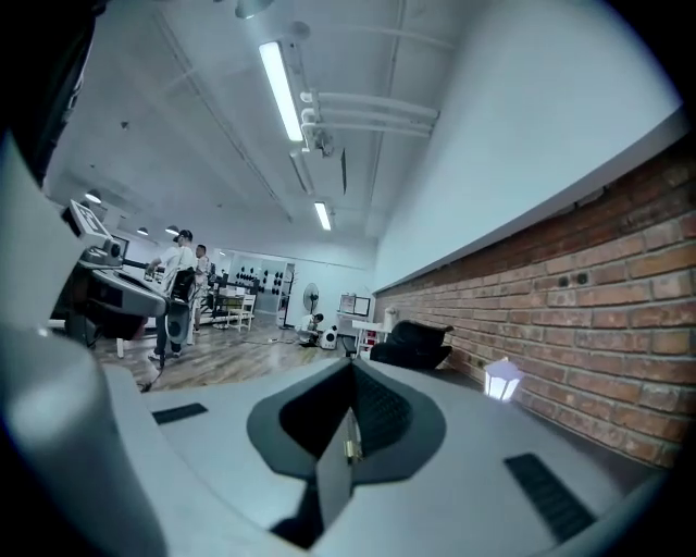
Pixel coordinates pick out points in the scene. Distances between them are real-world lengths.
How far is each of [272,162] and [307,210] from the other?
1.707m

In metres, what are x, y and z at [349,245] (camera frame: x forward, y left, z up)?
(4.808, 0.058, 1.034)

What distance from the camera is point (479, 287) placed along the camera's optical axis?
0.756 m

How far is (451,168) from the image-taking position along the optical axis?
2.844 feet

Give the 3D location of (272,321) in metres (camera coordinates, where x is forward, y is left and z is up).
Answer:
(4.944, 2.567, -1.343)

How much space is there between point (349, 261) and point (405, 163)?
3.070 metres

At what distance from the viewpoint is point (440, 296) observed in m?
1.161

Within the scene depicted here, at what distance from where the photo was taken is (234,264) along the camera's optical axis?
197.51 inches

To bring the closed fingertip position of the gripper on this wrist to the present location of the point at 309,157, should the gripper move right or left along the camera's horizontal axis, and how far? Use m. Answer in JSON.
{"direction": "left", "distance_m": 0.533}

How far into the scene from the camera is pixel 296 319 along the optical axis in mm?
4480

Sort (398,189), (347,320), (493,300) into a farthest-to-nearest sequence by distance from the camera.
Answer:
(347,320)
(398,189)
(493,300)

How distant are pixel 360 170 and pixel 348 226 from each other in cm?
215.5

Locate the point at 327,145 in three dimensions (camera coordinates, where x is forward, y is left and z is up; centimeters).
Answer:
(174.3, 30.3, 172.5)

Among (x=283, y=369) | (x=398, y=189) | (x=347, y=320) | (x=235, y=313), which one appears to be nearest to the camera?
(x=283, y=369)

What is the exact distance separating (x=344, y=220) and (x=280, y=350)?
3.468 metres

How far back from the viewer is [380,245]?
4.103m

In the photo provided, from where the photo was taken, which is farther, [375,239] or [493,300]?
[375,239]

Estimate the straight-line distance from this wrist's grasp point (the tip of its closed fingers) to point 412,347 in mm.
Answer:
810

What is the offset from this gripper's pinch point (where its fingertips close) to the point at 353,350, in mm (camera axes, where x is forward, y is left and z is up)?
(1073, -25, -480)

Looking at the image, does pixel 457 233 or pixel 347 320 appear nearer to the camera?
pixel 457 233

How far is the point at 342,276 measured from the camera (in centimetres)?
468.6

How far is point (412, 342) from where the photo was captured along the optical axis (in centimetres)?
79.0

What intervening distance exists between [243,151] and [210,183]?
1875 millimetres

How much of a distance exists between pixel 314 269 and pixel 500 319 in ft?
14.730

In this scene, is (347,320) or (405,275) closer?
(405,275)

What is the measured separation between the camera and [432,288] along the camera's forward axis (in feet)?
4.335

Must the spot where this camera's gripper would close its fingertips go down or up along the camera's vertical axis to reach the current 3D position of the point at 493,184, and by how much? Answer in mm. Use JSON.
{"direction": "up", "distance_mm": 467}
